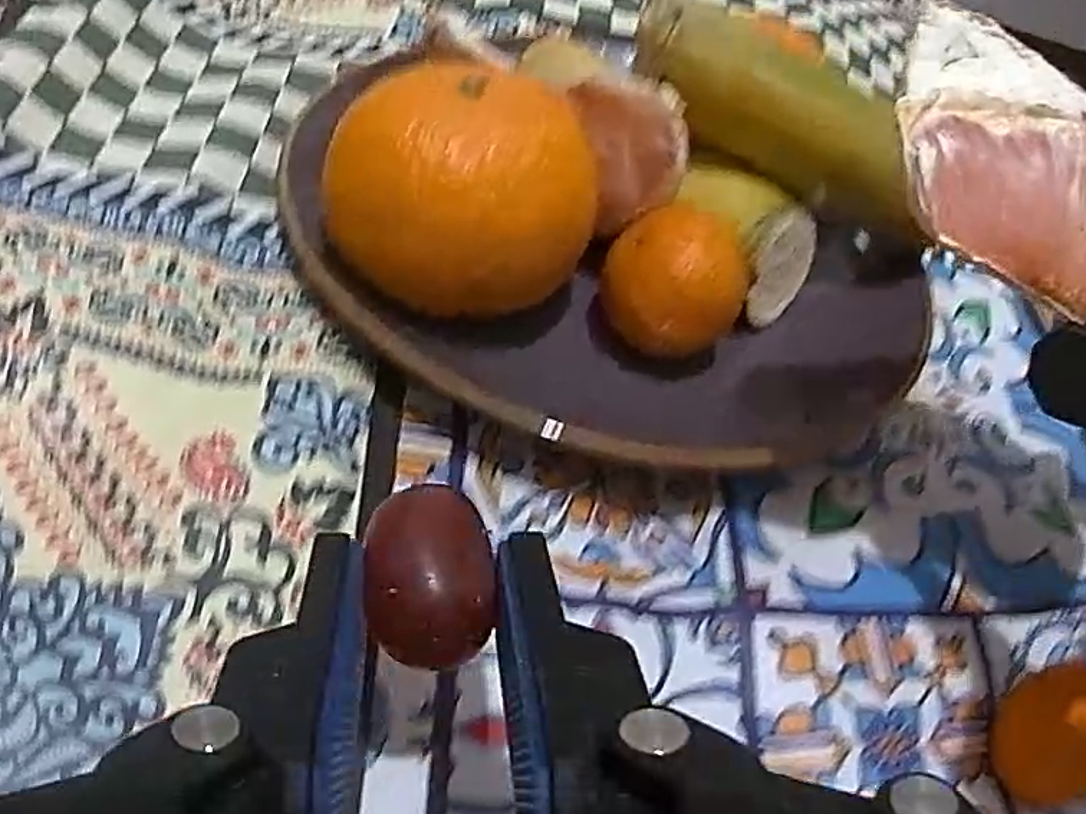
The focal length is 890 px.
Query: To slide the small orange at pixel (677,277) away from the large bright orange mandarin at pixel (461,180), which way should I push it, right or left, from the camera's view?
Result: right
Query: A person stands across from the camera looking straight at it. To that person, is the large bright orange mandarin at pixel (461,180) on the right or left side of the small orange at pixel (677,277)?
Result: right
